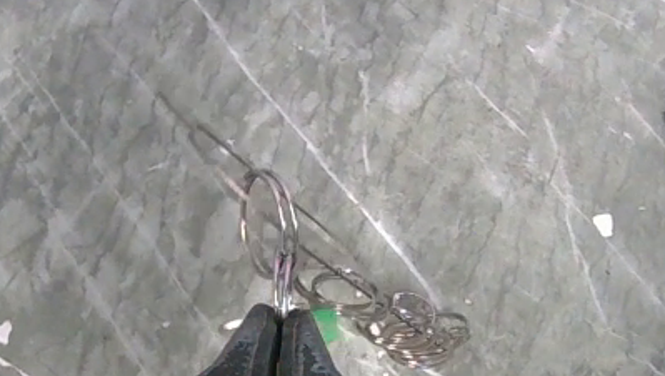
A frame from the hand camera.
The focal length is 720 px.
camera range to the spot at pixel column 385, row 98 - 31.1 cm
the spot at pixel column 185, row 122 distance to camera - 29.7 cm
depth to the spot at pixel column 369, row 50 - 31.7 cm
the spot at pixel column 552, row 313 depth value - 28.9 cm
